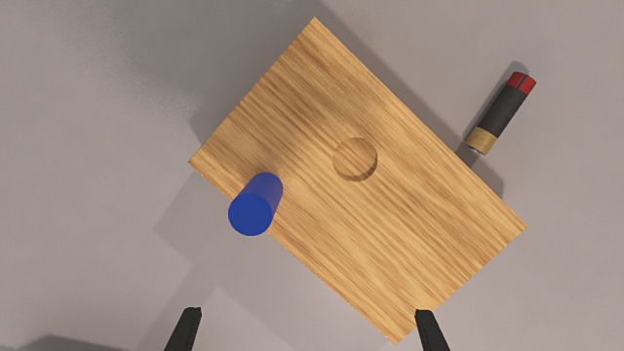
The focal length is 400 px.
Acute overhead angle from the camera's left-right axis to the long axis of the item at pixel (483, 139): 59 deg
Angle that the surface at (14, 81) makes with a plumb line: 90 deg
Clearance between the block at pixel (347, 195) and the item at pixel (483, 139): 12 mm
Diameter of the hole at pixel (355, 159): 25 mm
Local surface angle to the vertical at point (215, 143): 90 deg
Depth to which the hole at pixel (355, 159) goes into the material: 5 mm
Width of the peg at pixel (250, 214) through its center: 20 mm
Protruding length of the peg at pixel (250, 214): 48 mm
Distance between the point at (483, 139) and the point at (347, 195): 88 mm
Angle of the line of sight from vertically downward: 12 deg
